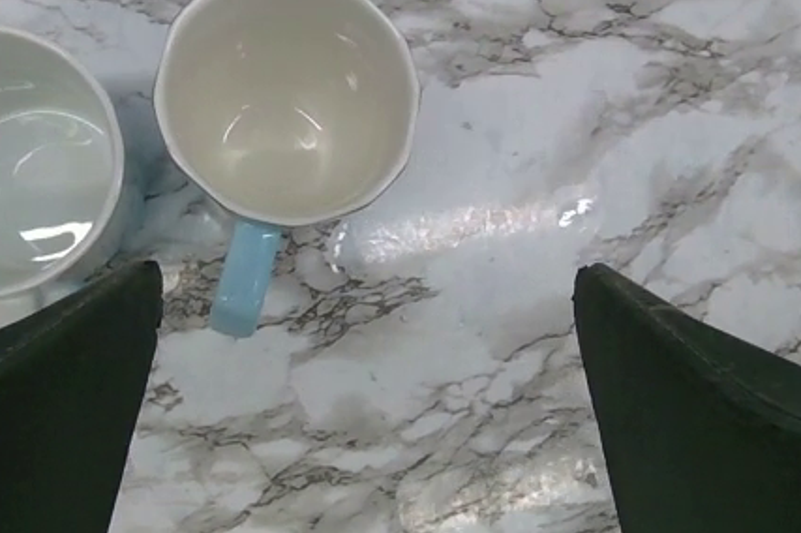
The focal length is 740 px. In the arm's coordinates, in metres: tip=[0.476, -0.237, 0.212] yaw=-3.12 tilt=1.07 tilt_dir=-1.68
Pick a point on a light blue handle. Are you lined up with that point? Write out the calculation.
Light blue handle: pixel (239, 297)
Where the gripper would land, going straight down: (286, 302)
Error right in the image ≈ -0.023 m
Error up in the image ≈ -0.001 m
Image right, in the arm's axes = (cos(yaw), sin(yaw)) = (cos(-3.12), sin(-3.12)) = (-1.000, -0.022)
Image up, in the arm's axes = (-sin(yaw), cos(yaw)) = (0.022, -1.000)
Move = error right * image right + error up * image up = -0.023 * (-1.000, -0.022) + (-0.001) * (0.022, -1.000) = (0.023, 0.002) m
Target = tip + move = (0.476, -0.237) + (0.023, 0.002) = (0.499, -0.235) m
Distance to move = sqrt(0.023^2 + 0.002^2) = 0.023 m
Lined up (within 0.02 m)? 0.023 >= 0.02, so no
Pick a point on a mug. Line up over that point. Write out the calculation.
Mug: pixel (286, 85)
Where the gripper would land, going straight down: (286, 302)
Error right in the image ≈ -0.008 m
Error up in the image ≈ 0.078 m
Image right, in the arm's axes = (cos(yaw), sin(yaw)) = (cos(-3.12), sin(-3.12)) = (-1.000, -0.022)
Image up, in the arm's axes = (-sin(yaw), cos(yaw)) = (0.022, -1.000)
Move = error right * image right + error up * image up = -0.008 * (-1.000, -0.022) + 0.078 * (0.022, -1.000) = (0.010, -0.078) m
Target = tip + move = (0.476, -0.237) + (0.010, -0.078) = (0.486, -0.315) m
Distance to move = sqrt(0.010^2 + (-0.078)^2) = 0.079 m
Lined up before moving (within 0.02 m)? 0.079 >= 0.02, so no
